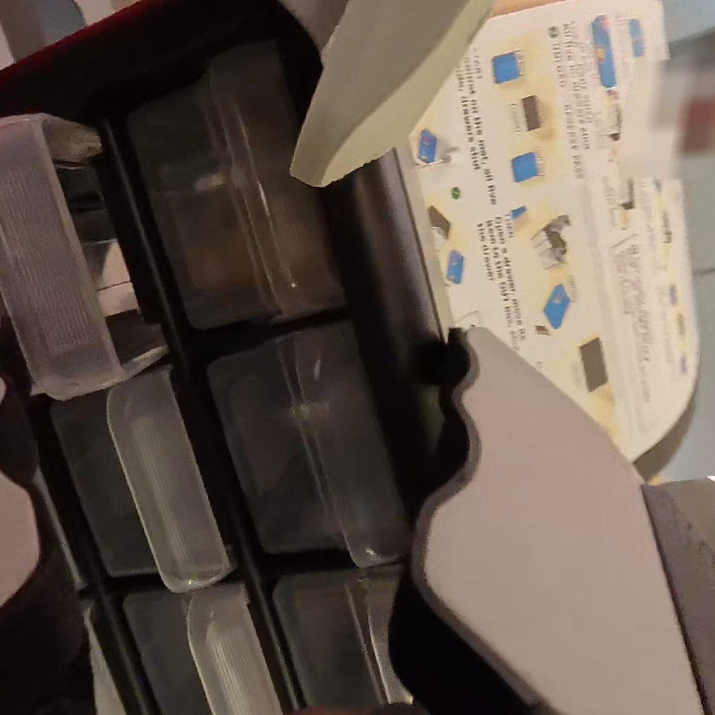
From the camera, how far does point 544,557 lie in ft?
0.266

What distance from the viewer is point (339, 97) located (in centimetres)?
9.7

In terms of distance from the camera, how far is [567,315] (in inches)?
16.50

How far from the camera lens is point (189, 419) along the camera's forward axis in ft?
0.507

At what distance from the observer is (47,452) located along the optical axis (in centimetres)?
16.2

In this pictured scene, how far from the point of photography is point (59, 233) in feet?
0.378

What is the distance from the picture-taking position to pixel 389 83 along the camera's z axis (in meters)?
0.092
